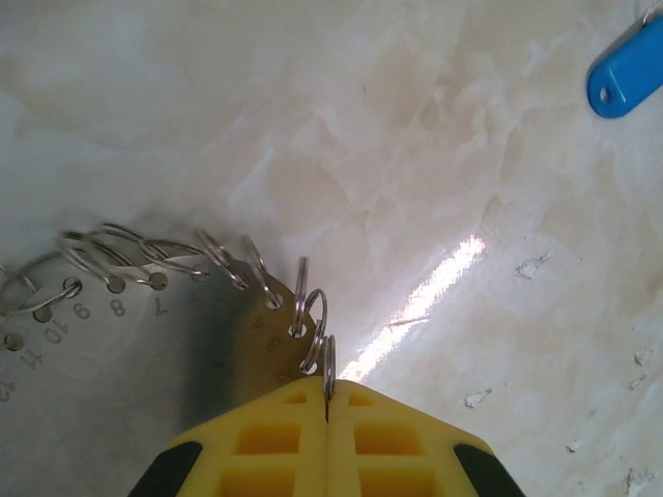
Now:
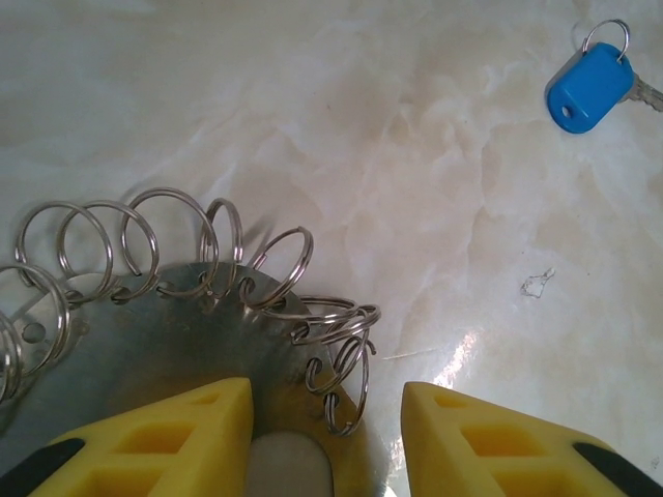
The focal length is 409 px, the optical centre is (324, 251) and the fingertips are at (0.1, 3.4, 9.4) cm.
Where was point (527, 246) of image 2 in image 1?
[531, 232]
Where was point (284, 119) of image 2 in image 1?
[321, 102]
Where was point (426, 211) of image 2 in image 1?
[443, 197]
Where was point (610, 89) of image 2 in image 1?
[659, 70]
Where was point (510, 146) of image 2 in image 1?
[537, 132]
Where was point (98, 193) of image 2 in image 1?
[149, 179]
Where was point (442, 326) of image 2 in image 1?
[440, 299]
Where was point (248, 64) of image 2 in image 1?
[290, 40]
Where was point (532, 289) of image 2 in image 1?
[526, 271]
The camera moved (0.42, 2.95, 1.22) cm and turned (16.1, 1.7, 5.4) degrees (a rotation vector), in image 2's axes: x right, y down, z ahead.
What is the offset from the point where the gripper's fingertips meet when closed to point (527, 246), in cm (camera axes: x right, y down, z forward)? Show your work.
In image 1: (531, 232)
Lens distortion: small
Without the rotation = (531, 232) rotated by (-16.1, -1.7, -5.4) degrees = (523, 329)
Shift in y = 329 - 246 = 83 px
Pixels from centre = 329 - 251 = 78 px
Depth = (focal length · move down - pixels from centre · move ahead) / shift = (409 · 2.95 - 78 · 1.22) / 83 = (1206.55 - 95.16) / 83 = 1111.39 / 83 = 13.4 cm
Right of the camera = (x - centre x) · depth / focal length = (527 - 324) · 13.4 / 409 = 6.7 cm
Down from the camera = (y - centre y) · depth / focal length = (246 - 251) · 13.4 / 409 = -0.2 cm
Offset = (right, down, depth) - fingertips = (6.7, -0.2, 13.4) - (0.1, 3.4, 9.4) = (6.6, -3.6, 4.0) cm
Is that point where the fingertips would close? no
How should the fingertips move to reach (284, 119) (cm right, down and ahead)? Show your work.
In image 1: (321, 102)
Lens distortion: small
Without the rotation = (321, 102) rotated by (-16.1, -1.7, -5.4) degrees = (301, 224)
Shift in y = 224 - 119 = 105 px
Pixels from centre = 224 - 251 = -27 px
Depth = (focal length · move down - pixels from centre · move ahead) / shift = (409 · 2.95 - (-27) · 1.22) / 105 = (1206.55 - (-32.94)) / 105 = 1239.49 / 105 = 11.8 cm
Right of the camera = (x - centre x) · depth / focal length = (284 - 324) · 11.8 / 409 = -1.2 cm
Down from the camera = (y - centre y) · depth / focal length = (119 - 251) · 11.8 / 409 = -3.8 cm
Offset = (right, down, depth) - fingertips = (-1.2, -3.8, 11.8) - (0.1, 3.4, 9.4) = (-1.3, -7.2, 2.4) cm
Is that point where the fingertips would close? no
